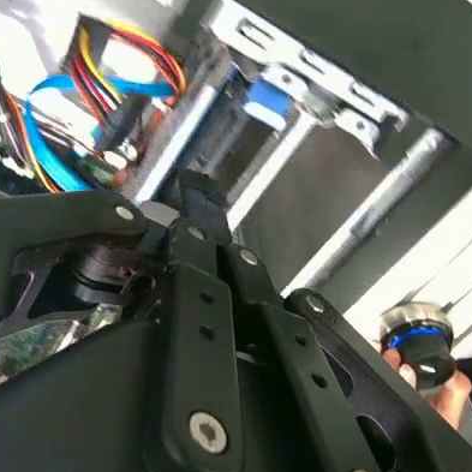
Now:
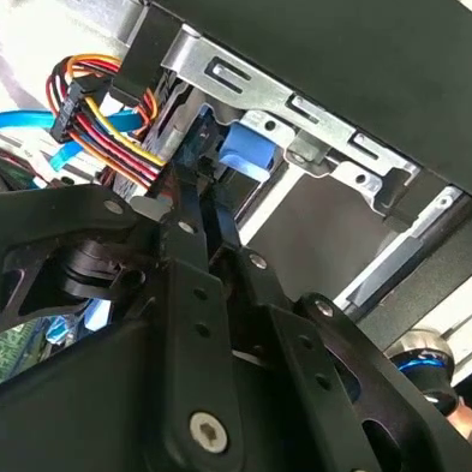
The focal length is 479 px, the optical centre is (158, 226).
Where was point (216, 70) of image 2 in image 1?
[244, 29]
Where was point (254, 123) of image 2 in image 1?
[273, 77]
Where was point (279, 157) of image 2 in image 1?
[293, 108]
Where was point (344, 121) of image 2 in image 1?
[345, 72]
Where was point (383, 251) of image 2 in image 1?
[379, 188]
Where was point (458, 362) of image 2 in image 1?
[457, 336]
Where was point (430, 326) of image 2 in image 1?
[430, 299]
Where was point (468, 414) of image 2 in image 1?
[464, 381]
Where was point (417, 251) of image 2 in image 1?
[408, 186]
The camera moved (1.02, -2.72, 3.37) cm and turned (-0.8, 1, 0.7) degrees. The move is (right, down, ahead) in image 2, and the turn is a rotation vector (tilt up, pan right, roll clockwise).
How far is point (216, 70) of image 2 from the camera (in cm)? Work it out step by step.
Match in image 1: (244, 29)
Lens distortion: small
With the camera's turn undone = (244, 29) rotated by (0.8, -1, -0.7) degrees = (233, 21)
Disparity in y = 21 - 70 = -49 px
Pixels from centre = 21 - 226 = -205 px
Depth = (focal length · move down - pixels from centre · move ahead) / disparity = (479 · (-2.72) - (-205) · 3.37) / (-49) = (-1302.88 - (-690.85)) / (-49) = -612.03 / (-49) = 12.5 cm
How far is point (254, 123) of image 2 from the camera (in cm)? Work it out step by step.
Match in image 1: (273, 77)
Lens distortion: small
With the camera's turn undone = (273, 77) rotated by (0.8, -1, -0.7) degrees = (263, 69)
Disparity in y = 69 - 123 = -54 px
Pixels from centre = 69 - 226 = -157 px
Depth = (focal length · move down - pixels from centre · move ahead) / disparity = (479 · (-2.72) - (-157) · 3.37) / (-54) = (-1302.88 - (-529.09)) / (-54) = -773.79 / (-54) = 14.3 cm
